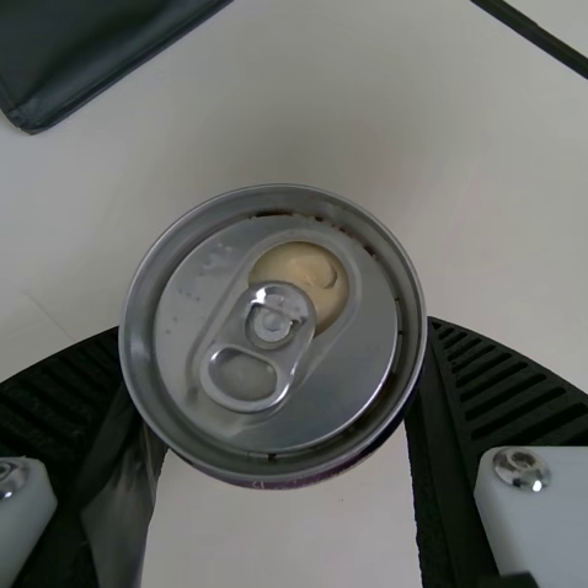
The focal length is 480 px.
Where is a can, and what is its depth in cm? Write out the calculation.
Location: (272, 335)
Opposite edges: (228, 482), (316, 190)
Size in the image = sqrt((316 - 228)**2 + (482 - 190)**2) = 305 px
Actual size ~ 6.3 cm
Distance from the camera = focal length * actual size / size in the image = 480 * 6.3 / 305 = 9.9 cm
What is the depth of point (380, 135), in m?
0.285
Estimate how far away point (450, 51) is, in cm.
31.0
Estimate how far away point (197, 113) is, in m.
0.278
